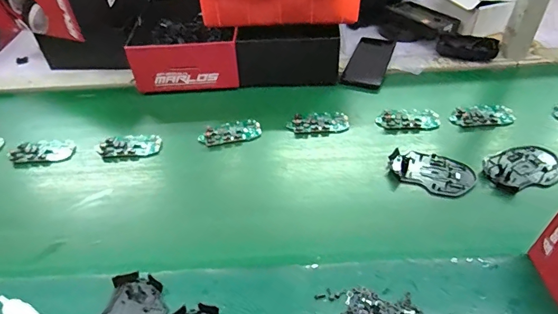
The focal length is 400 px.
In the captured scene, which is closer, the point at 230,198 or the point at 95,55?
the point at 230,198

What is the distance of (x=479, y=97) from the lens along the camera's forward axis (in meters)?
0.698

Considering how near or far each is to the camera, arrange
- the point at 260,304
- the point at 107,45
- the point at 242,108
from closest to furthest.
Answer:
1. the point at 260,304
2. the point at 242,108
3. the point at 107,45

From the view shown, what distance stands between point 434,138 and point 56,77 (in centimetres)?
71.8

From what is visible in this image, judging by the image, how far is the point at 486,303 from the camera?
42.6cm

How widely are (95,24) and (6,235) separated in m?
0.421

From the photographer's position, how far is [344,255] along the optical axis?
475mm

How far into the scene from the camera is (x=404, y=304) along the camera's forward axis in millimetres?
423

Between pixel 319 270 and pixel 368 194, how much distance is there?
0.483ft

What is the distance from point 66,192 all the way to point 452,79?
67.5 cm

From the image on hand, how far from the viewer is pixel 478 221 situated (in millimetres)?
505

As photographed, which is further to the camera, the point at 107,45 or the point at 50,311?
the point at 107,45

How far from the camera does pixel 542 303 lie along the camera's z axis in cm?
41.9

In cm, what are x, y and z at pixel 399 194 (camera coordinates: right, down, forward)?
(16.8, 5.3, 55.3)

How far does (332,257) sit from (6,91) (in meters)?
0.698

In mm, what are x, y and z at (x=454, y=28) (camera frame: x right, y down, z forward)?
(356, -260, 802)

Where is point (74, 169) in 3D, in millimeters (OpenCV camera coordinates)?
(-313, 19, 605)

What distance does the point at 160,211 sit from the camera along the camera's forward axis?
54.5cm

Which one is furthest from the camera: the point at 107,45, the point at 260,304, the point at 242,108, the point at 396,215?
the point at 107,45

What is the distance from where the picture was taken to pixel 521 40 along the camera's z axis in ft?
2.351

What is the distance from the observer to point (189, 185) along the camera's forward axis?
57.7cm

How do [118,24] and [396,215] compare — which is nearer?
[396,215]

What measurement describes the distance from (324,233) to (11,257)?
1.274 feet
